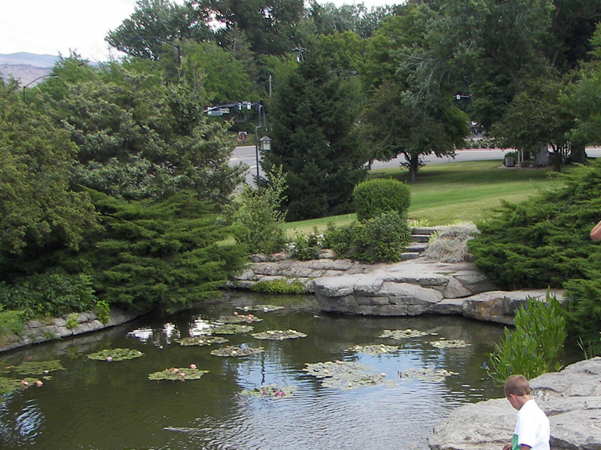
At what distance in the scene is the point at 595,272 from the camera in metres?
12.0

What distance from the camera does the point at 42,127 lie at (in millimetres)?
17102

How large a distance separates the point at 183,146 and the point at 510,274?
9.12m

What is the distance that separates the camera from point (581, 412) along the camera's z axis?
652 cm

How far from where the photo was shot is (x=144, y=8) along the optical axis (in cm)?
7666

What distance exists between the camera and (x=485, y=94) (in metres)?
36.2

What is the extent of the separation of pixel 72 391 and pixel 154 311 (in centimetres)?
626

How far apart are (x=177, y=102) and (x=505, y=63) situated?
1787 centimetres

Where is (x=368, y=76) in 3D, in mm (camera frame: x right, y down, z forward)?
(3666, -7933, 45313)

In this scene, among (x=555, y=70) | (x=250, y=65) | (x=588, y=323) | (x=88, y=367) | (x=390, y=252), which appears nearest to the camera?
(x=588, y=323)

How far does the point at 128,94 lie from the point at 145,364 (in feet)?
29.7

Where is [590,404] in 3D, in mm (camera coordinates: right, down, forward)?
(2410, 1499, 6777)

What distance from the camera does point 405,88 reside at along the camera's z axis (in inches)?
1509

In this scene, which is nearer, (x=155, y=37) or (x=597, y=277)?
(x=597, y=277)

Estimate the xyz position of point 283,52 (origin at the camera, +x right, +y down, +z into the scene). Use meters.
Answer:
(-1.41, -15.61, 78.01)

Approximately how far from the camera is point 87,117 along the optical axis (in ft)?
67.4

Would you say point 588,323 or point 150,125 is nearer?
point 588,323

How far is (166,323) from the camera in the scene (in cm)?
1753

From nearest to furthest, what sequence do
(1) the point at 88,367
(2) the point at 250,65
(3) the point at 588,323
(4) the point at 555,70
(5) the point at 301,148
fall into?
(3) the point at 588,323 → (1) the point at 88,367 → (5) the point at 301,148 → (4) the point at 555,70 → (2) the point at 250,65

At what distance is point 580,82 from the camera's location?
27.2m

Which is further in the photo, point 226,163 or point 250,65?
point 250,65

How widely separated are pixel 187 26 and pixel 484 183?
4859cm

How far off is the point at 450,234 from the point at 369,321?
156 inches
